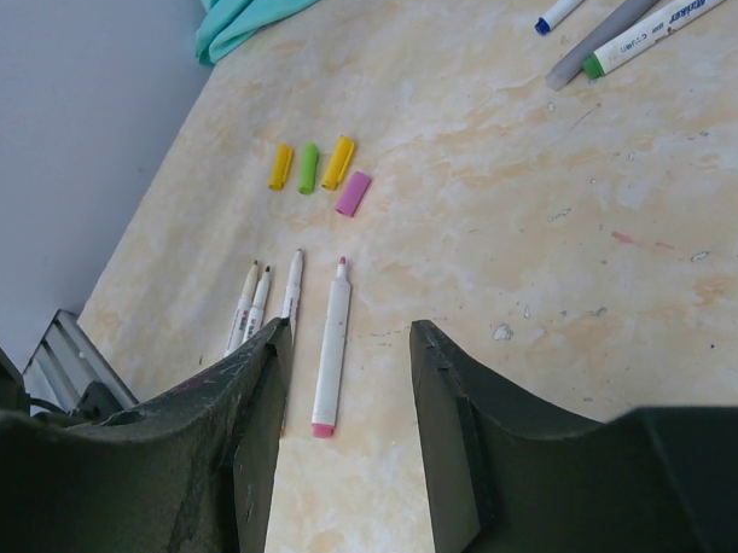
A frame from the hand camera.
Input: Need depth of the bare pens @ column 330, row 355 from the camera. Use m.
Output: 0.276 m
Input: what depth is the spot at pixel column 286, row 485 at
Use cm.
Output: 27.0 cm
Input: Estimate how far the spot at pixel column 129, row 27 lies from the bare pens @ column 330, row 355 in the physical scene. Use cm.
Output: 55.4 cm
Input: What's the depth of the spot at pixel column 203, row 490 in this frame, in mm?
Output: 71 mm
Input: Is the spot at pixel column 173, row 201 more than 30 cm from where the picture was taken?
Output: yes
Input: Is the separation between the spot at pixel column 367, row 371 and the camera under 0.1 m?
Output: no
